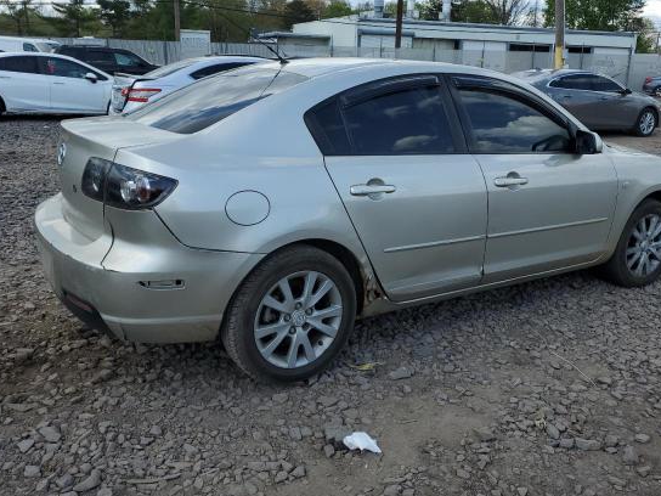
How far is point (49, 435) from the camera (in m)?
2.811
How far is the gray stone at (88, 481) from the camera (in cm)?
252.9
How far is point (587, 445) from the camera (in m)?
2.895
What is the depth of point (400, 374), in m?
3.453
